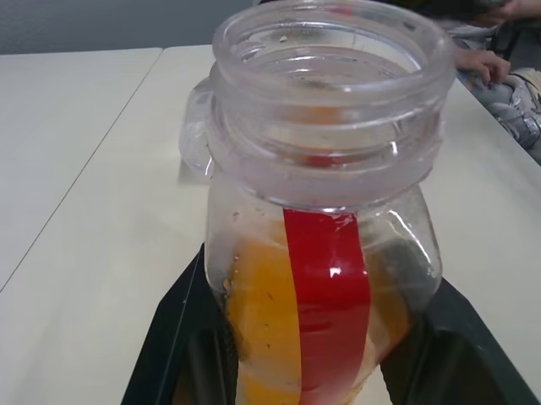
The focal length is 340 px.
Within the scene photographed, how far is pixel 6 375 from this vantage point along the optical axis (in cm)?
16.8

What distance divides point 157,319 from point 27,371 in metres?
0.17

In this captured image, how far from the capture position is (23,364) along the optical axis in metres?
0.17

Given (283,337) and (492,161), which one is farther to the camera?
(492,161)

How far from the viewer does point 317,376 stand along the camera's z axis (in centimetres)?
6.5

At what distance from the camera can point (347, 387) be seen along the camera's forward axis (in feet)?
0.23

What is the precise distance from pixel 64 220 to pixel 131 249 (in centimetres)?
7.0

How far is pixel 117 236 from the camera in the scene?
9.36 inches

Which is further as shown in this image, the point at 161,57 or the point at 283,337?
the point at 161,57

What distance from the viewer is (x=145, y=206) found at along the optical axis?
0.850 feet

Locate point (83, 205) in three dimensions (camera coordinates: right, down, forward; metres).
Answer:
(-0.153, 0.003, 0.264)

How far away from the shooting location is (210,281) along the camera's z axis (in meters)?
0.07

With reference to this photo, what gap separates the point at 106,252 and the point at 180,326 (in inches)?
7.64

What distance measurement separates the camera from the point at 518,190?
25.5 centimetres

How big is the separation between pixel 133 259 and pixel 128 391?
0.595 feet

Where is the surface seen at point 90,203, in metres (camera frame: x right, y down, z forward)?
(-0.147, 0.002, 0.266)
